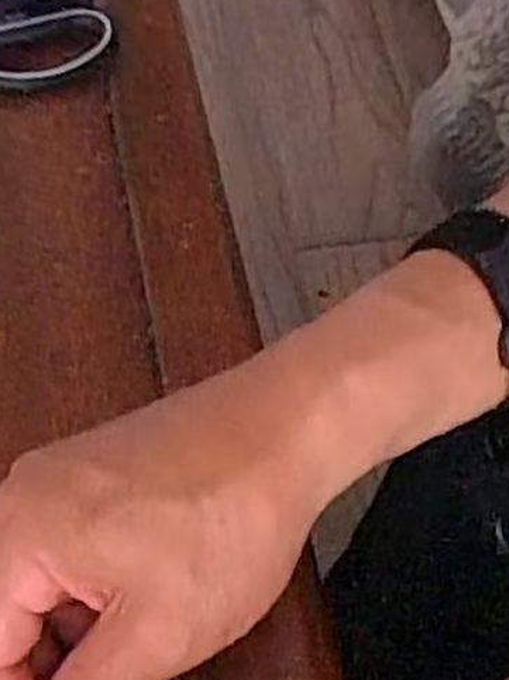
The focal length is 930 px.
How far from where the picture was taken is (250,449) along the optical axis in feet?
0.826

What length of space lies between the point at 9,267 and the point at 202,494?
184 millimetres

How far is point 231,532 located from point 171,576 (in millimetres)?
20

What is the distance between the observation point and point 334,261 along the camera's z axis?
96.6cm

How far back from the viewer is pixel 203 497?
0.245 m

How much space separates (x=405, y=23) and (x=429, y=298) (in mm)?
899

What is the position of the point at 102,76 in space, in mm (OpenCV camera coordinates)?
(-72, -120, 447)

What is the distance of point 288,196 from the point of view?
98.9cm

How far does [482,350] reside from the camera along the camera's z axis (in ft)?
0.898

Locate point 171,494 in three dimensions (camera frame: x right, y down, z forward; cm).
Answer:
(-2.2, 4.1, 24.5)

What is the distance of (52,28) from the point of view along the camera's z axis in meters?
0.450

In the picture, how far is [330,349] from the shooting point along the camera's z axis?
26.8 centimetres

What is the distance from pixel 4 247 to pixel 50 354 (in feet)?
0.189

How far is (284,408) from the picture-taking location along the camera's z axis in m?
0.259

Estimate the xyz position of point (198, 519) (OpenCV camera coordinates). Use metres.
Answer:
(-0.015, 0.048, 0.245)

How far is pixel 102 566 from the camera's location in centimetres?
24.5

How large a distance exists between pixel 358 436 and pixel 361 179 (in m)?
0.769

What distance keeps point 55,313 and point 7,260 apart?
35 mm
